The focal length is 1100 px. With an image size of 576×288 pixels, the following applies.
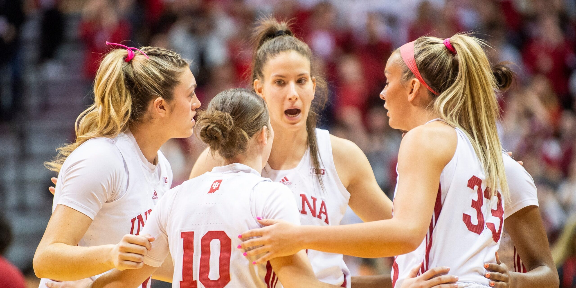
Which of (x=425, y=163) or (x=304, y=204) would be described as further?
(x=304, y=204)

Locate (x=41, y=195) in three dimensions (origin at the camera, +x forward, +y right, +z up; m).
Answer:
(16.69, -3.73, -0.78)

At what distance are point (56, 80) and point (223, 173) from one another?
589 inches

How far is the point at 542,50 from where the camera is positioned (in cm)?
1900

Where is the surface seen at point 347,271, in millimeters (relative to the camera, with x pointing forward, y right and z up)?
(6477, 352, -751)

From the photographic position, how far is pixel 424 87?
5227mm

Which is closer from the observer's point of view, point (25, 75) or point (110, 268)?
point (110, 268)

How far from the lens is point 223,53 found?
695 inches

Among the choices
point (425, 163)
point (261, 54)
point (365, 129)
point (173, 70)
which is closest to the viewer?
point (425, 163)

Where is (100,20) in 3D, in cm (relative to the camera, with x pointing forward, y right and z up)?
(1808, -309, 203)

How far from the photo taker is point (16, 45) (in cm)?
1798

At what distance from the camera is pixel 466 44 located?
5.18m

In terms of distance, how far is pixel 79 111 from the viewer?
18625 millimetres

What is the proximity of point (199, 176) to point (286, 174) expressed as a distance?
150cm

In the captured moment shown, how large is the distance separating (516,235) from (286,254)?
1.59 metres

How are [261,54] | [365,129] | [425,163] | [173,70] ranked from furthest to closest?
[365,129], [261,54], [173,70], [425,163]

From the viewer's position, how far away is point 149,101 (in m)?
5.82

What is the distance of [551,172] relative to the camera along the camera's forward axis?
51.3 ft

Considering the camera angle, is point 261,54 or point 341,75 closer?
point 261,54

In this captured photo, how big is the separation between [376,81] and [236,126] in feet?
43.0

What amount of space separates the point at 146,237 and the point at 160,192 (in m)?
1.37

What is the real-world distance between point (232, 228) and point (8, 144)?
14162 millimetres

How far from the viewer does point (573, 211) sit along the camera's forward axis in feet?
48.1
